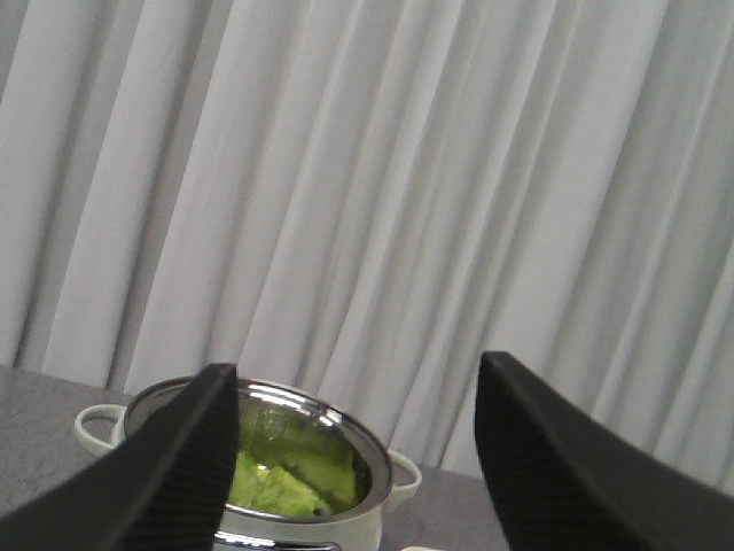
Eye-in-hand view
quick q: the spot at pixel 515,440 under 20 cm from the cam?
Yes.
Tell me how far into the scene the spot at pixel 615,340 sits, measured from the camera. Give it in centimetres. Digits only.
85.4
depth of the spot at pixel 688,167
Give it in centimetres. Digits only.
83.0
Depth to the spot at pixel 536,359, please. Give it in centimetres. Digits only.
84.1
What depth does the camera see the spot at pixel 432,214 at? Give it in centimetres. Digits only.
82.0
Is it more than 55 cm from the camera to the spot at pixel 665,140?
Yes.
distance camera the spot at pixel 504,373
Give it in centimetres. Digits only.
10.5
